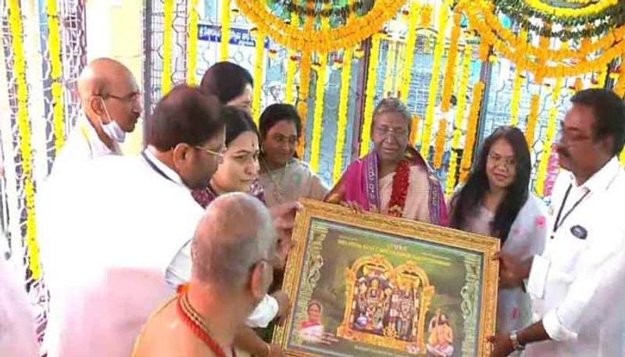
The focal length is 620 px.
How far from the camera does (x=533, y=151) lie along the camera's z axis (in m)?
4.52

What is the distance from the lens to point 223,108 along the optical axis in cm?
247

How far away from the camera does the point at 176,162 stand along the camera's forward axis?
6.65ft

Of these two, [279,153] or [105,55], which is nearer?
[279,153]

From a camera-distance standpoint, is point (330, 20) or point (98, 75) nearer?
point (98, 75)

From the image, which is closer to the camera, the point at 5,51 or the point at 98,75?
the point at 98,75

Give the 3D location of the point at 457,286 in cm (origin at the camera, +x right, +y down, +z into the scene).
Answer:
(59, 44, 252)

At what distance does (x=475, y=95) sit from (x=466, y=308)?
91.3 inches

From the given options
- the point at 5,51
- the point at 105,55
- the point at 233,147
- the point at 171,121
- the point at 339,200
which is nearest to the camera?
the point at 171,121

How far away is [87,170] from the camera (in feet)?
7.09

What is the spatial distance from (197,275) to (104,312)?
73 cm

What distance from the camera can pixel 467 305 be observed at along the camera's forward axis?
248cm

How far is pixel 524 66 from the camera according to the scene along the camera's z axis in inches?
163

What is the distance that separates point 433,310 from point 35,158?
2.97 meters

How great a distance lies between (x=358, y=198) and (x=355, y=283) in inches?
27.2

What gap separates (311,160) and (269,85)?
0.65 m

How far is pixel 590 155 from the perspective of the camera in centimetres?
245

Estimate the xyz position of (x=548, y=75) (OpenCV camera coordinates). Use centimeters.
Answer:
(156, -69, 413)

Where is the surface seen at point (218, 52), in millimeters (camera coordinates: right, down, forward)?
(-697, -932, 4609)

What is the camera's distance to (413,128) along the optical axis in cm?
442

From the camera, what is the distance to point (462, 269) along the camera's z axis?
2549 millimetres

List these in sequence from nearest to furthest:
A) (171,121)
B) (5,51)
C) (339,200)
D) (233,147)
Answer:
(171,121) < (233,147) < (339,200) < (5,51)

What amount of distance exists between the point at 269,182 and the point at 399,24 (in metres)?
1.88
